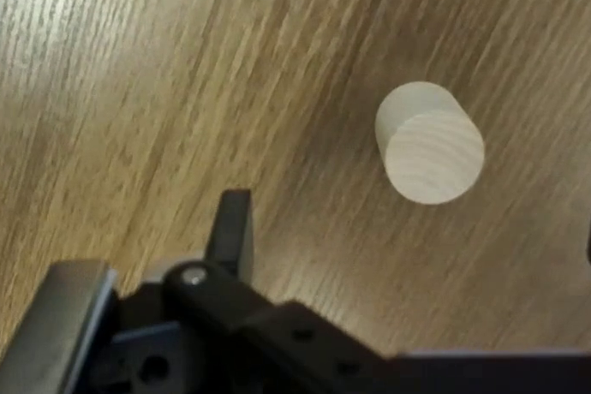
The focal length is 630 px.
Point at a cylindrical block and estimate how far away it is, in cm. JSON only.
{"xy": [426, 130], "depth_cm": 18.5}
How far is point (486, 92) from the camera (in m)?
0.210
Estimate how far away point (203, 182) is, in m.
0.222
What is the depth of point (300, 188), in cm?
22.4
